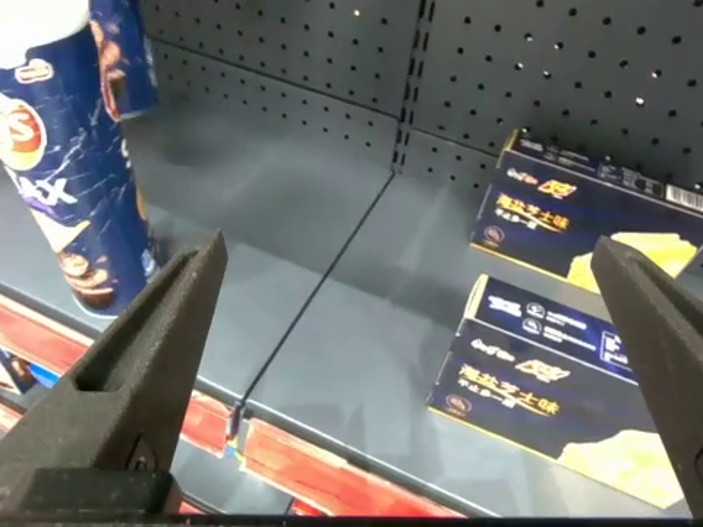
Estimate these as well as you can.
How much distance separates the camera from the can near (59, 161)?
roughly 252mm
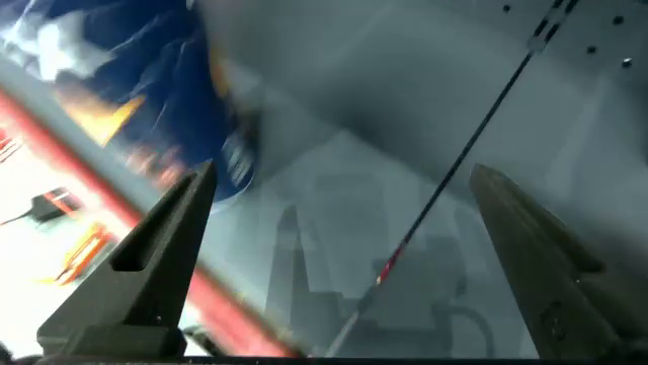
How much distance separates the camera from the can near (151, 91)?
roughly 122mm
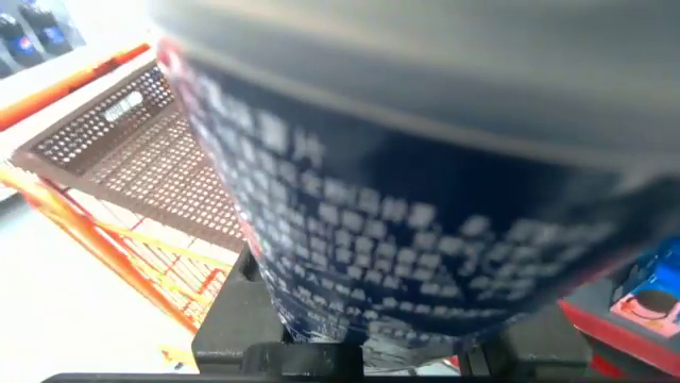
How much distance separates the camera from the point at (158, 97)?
roughly 638mm
